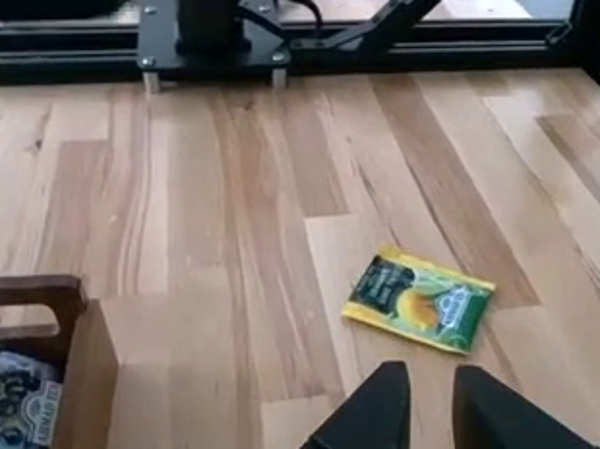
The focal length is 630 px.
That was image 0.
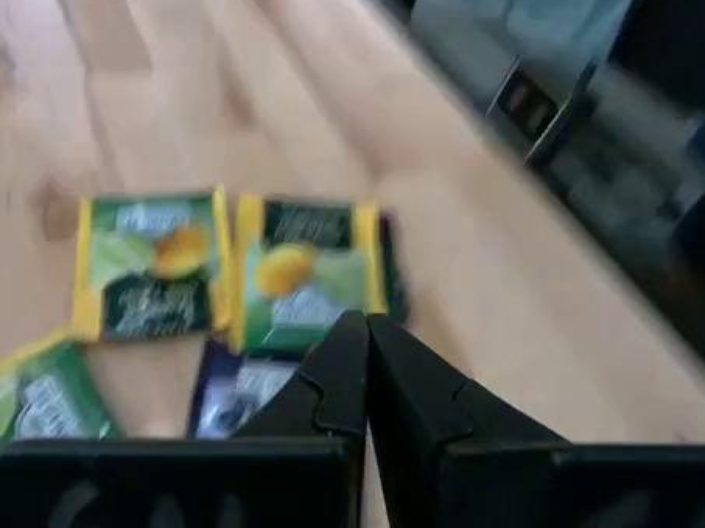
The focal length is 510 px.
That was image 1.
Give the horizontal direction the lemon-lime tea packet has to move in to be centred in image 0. Left.
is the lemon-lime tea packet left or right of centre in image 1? Left.
